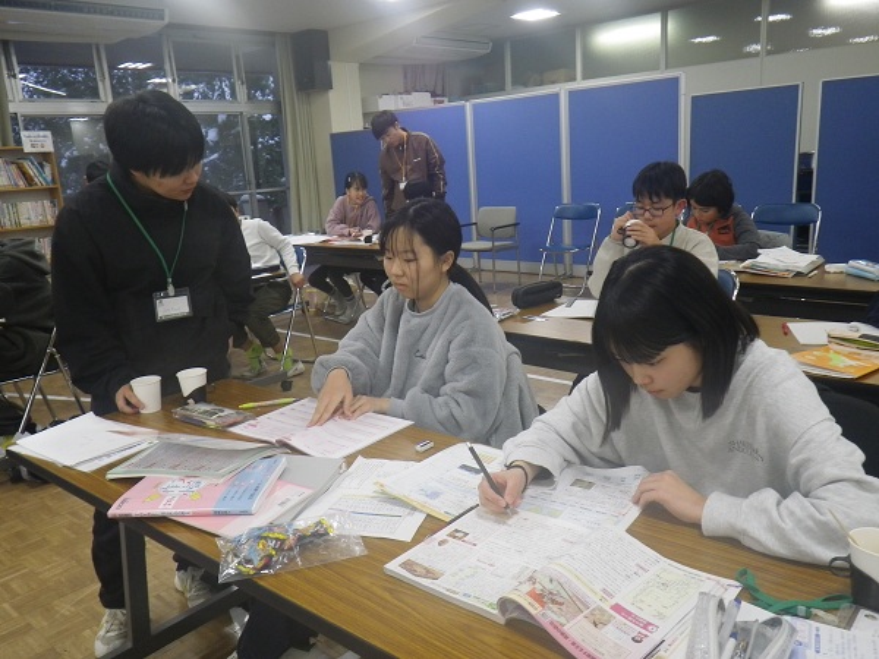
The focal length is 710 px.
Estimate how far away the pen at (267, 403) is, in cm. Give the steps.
Edge pixels: (238, 407), (297, 399)
Physical size across the line of sight ~ 15.0 cm
Size in the image = sqrt((297 - 238)**2 + (407 - 399)**2) = 60 px
Depth = focal length * physical size / size in the image = 710 * 15.0 / 60 = 177.5 cm
